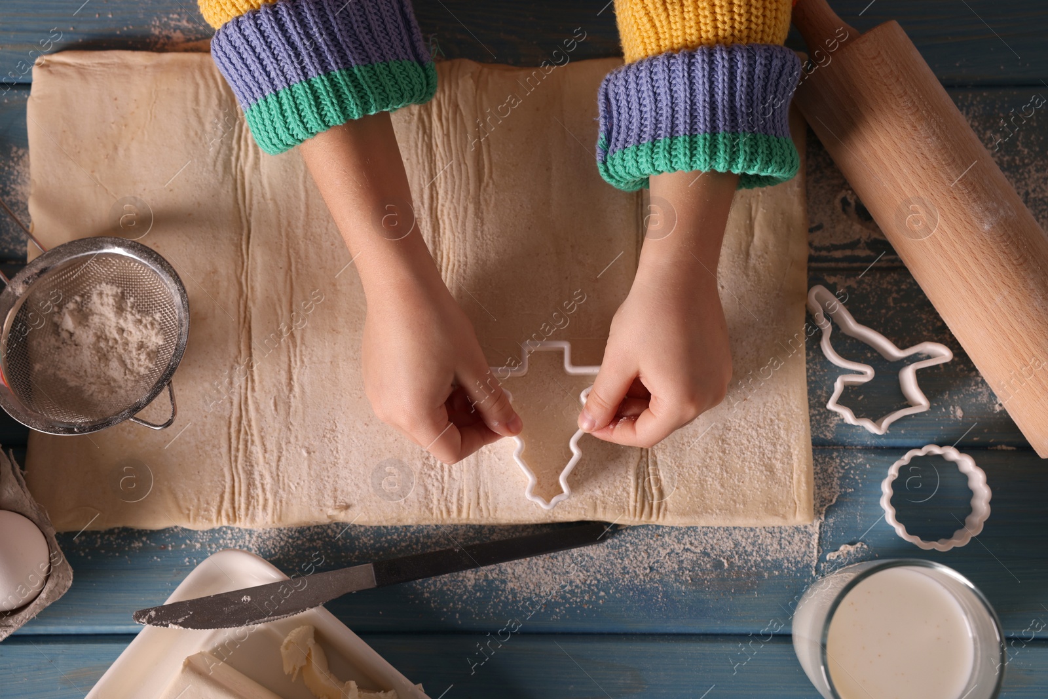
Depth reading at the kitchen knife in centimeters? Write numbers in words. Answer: Thirty-seven centimetres
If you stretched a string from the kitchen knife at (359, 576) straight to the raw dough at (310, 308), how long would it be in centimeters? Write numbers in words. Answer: Thirteen centimetres
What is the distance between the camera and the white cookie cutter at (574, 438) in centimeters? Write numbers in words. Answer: Thirty-seven centimetres
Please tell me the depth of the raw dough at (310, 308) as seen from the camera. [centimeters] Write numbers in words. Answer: Thirty-nine centimetres
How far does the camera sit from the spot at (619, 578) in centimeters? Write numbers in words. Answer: Forty centimetres
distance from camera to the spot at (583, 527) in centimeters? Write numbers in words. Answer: Thirty-nine centimetres
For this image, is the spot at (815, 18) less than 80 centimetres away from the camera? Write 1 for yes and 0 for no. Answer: 1
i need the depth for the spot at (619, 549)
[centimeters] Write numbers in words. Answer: Forty centimetres
